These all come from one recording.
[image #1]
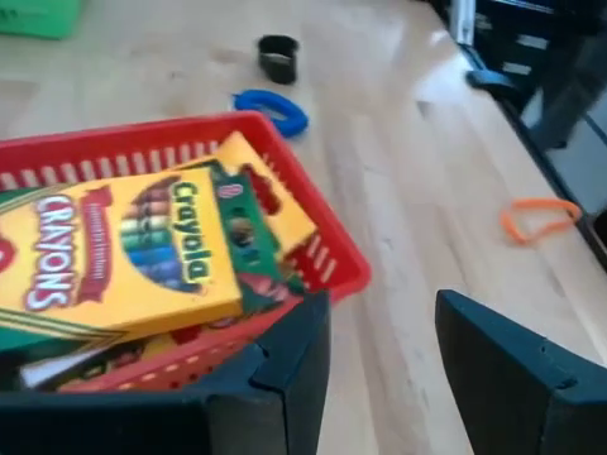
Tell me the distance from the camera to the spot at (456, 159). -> 31cm.
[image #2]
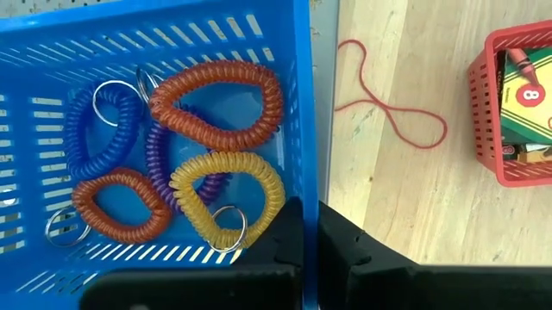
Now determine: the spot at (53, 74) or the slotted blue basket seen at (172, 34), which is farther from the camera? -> The spot at (53, 74).
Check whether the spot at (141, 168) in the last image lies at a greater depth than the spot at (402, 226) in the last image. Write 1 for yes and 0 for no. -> 0
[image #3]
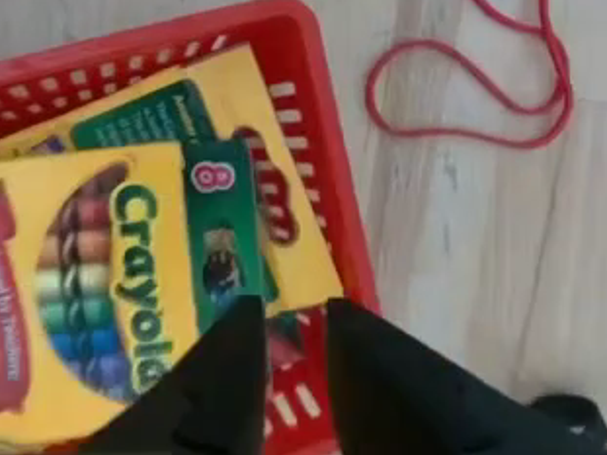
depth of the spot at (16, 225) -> 14cm.
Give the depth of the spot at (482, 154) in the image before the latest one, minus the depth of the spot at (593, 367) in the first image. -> 17cm.
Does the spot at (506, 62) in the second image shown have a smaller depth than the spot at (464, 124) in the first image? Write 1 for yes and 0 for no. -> 1
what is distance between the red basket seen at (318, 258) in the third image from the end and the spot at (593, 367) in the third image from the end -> 13cm.
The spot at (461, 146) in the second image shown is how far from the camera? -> 25cm.
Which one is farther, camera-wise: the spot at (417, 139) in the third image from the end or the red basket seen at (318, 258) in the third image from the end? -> The spot at (417, 139) in the third image from the end.
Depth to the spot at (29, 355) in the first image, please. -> 14cm.
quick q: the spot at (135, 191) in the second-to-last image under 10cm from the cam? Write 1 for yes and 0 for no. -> 0
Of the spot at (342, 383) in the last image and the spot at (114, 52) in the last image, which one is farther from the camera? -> The spot at (114, 52) in the last image.
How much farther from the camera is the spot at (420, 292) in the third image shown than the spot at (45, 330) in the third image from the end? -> 10cm.
